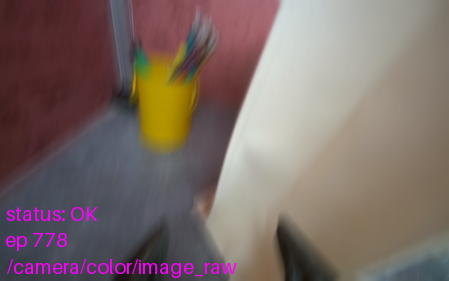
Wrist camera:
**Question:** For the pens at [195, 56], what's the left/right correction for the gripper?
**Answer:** 1.5 inches to the left

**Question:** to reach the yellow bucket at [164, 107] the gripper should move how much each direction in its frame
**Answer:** 3.5 inches to the left, 0.8 inches up and 6.9 inches forward

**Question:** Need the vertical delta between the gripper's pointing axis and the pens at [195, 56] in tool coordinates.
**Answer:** 3.3 inches up

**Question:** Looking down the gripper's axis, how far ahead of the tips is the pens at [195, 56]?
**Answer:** 7.2 inches

